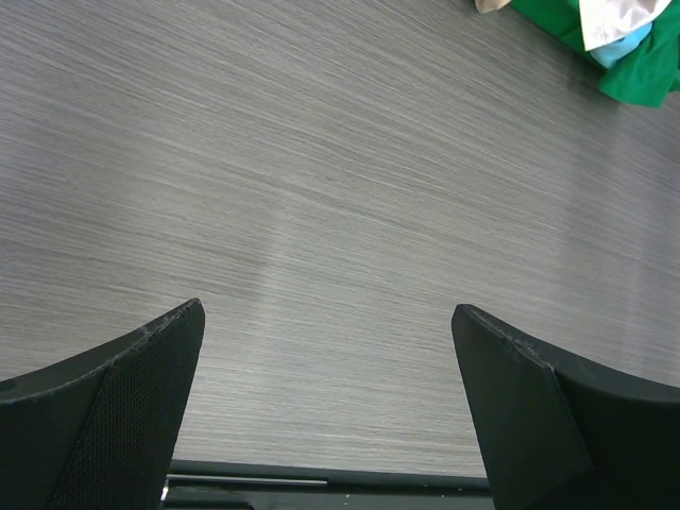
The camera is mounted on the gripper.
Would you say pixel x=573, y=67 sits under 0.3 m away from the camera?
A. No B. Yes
A
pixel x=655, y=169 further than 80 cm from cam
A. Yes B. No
B
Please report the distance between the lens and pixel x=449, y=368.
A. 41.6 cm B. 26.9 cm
A
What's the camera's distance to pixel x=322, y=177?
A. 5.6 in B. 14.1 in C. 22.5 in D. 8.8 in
B
